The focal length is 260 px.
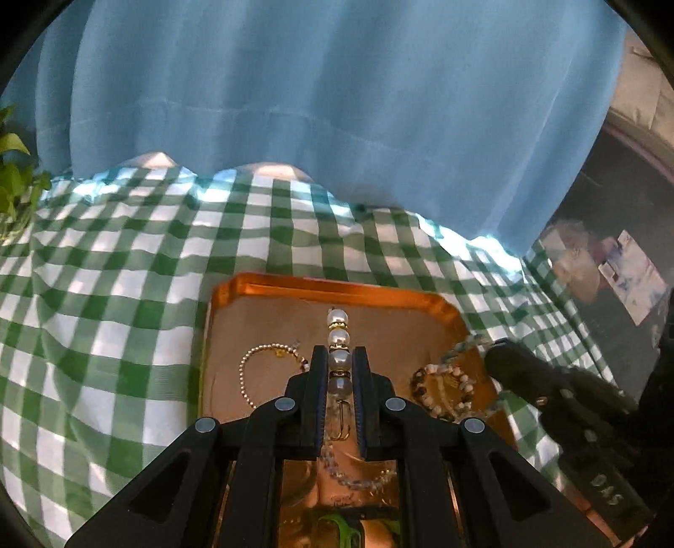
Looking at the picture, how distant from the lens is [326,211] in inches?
13.97

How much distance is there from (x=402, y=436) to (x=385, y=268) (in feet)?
0.838

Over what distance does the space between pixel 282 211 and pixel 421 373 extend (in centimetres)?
25.4

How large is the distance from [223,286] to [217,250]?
2.48 inches

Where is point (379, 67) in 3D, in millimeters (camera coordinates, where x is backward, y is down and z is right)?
(-217, -250, 48)

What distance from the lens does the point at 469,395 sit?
0.210 metres

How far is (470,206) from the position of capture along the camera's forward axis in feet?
1.202

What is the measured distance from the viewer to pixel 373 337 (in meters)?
0.233

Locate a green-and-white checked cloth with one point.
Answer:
(105, 295)

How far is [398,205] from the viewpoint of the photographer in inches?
14.60

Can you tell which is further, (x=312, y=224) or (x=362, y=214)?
(x=362, y=214)

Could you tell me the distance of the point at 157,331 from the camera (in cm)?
16.1

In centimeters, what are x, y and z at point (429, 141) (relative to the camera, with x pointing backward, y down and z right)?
(-29.4, -19.2, 12.2)

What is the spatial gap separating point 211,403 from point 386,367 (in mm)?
144

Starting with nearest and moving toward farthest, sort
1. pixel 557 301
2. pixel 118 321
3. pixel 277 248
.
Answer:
pixel 118 321 < pixel 277 248 < pixel 557 301

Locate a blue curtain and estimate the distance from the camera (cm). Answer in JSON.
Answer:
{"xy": [337, 106], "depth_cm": 27.9}

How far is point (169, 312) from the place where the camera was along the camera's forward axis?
0.575ft

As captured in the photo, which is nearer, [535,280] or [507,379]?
[507,379]

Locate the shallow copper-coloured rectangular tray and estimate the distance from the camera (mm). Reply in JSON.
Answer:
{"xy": [337, 287], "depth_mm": 243}

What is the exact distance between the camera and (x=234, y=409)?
14.9 centimetres

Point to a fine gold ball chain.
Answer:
(261, 363)
